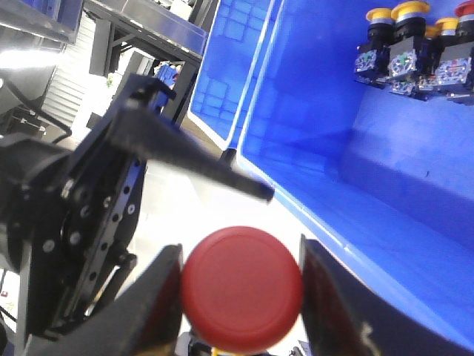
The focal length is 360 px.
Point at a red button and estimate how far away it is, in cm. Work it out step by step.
Position in the image: (242, 285)
Endpoints: (206, 237), (276, 342)
Apparent span = √((276 - 206)² + (342 - 237)²) = 126 px
Actual span ≈ 3.6 cm
Depth = focal length × actual span / apparent span = 360 × 3.6 / 126 = 10.3 cm
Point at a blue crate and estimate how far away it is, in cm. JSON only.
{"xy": [371, 165], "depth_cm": 48.7}
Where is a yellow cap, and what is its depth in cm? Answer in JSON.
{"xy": [445, 24], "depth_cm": 38.5}
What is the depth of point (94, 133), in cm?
17.9
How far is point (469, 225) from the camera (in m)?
0.344
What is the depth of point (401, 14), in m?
0.401
